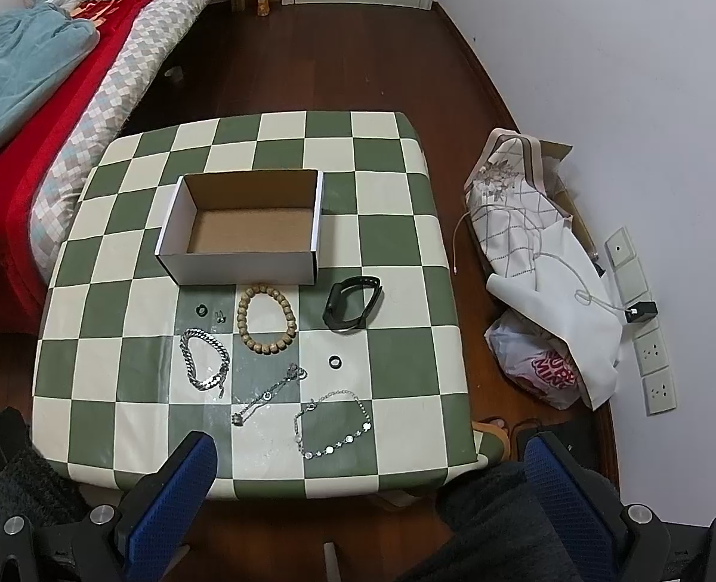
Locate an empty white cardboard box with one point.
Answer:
(243, 268)

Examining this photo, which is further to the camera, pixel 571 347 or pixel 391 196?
pixel 571 347

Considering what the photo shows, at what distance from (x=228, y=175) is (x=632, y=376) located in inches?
36.32

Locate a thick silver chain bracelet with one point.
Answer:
[206,359]

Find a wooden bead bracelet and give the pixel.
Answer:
(267,321)

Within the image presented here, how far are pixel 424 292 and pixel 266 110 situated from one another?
1.154 m

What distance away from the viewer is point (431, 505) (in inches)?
28.20

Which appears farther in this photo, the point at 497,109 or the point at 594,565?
the point at 497,109

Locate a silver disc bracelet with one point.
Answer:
(335, 425)

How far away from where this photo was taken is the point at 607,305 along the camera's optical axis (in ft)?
2.254

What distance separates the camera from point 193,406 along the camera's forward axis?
0.363m

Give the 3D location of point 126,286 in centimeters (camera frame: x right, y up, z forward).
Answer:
(-30.7, 1.4, 42.0)

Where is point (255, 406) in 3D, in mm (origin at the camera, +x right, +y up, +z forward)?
(-111, -121, 370)

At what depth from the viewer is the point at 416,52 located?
1563 mm

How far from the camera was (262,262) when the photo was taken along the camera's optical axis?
0.389 metres

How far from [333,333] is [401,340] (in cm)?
7.8

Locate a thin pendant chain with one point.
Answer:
(269,393)

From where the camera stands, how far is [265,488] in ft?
1.090

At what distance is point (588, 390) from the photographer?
649 millimetres

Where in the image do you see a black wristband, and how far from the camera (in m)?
(351,304), 0.432 m

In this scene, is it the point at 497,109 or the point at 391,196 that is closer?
the point at 391,196

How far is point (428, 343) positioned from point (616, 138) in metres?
0.790

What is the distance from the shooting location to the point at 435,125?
128.7 centimetres
